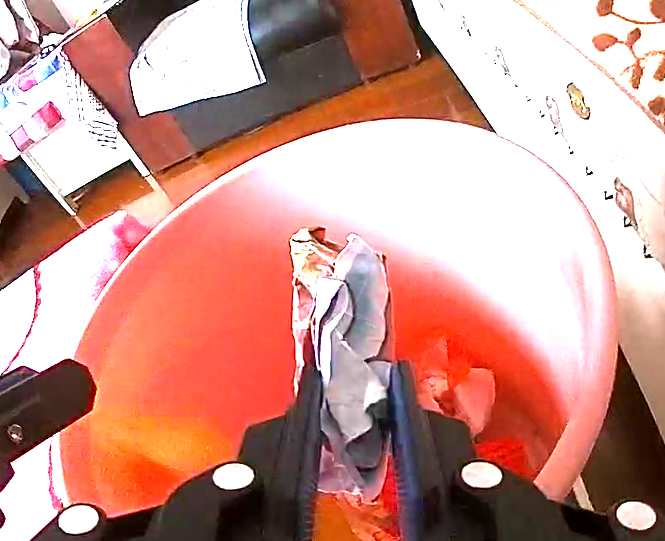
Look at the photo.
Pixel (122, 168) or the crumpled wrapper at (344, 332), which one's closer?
the crumpled wrapper at (344, 332)

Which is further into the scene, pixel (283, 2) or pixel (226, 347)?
pixel (283, 2)

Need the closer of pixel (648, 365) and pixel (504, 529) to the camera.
pixel (504, 529)

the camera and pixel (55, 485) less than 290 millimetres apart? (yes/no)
yes

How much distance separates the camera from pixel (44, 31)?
approximately 1606 millimetres

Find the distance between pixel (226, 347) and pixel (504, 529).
approximately 236 millimetres

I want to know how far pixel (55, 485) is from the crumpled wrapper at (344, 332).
approximately 185 millimetres

